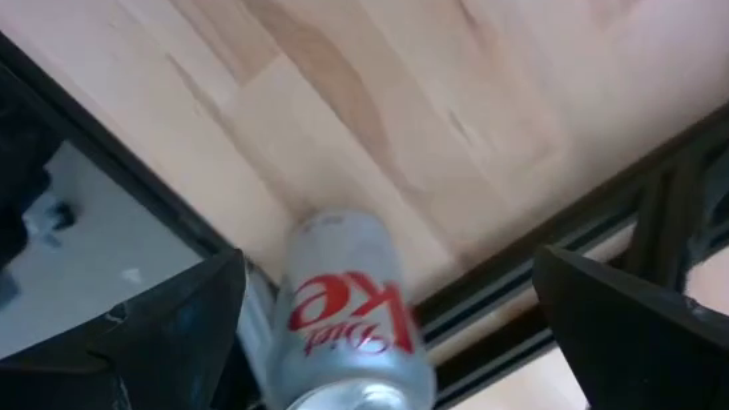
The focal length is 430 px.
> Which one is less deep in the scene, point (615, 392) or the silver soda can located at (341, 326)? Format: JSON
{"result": "point (615, 392)"}
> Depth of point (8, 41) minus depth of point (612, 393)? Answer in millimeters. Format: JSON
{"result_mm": 118}
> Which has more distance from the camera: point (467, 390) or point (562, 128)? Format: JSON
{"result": "point (467, 390)"}
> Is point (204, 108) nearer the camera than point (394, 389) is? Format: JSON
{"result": false}
